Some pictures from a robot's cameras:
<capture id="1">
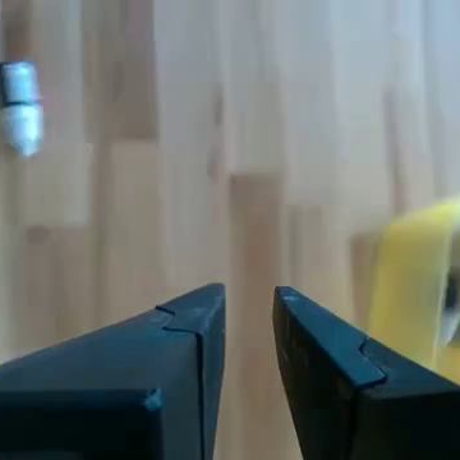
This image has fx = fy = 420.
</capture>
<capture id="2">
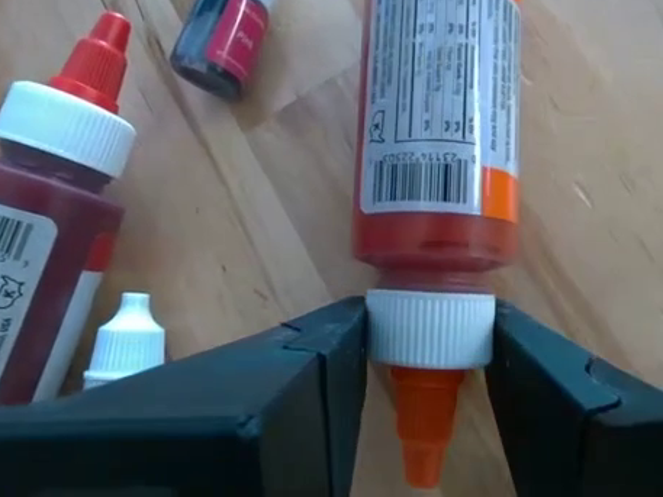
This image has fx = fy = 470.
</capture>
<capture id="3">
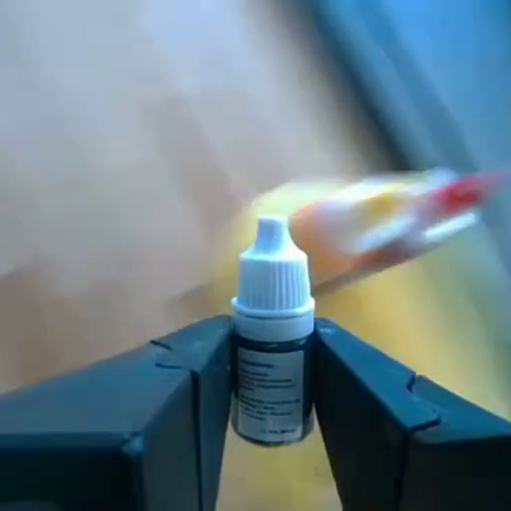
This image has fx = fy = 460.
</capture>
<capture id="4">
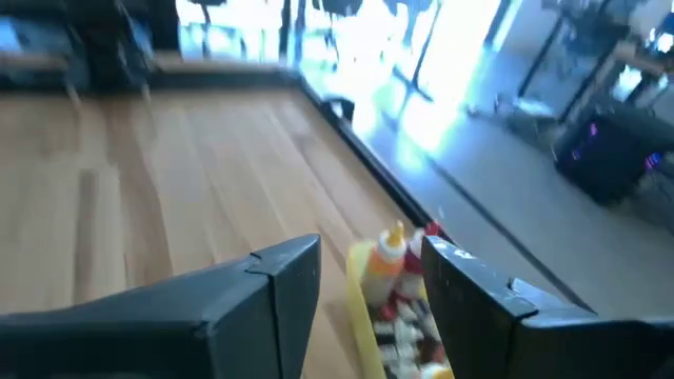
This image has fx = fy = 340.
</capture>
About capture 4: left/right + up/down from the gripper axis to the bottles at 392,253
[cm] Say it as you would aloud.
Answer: three centimetres to the right, then eleven centimetres down
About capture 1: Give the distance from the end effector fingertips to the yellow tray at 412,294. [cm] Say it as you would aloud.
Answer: twenty centimetres
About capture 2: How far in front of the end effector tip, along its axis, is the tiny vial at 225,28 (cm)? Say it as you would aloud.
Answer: three centimetres
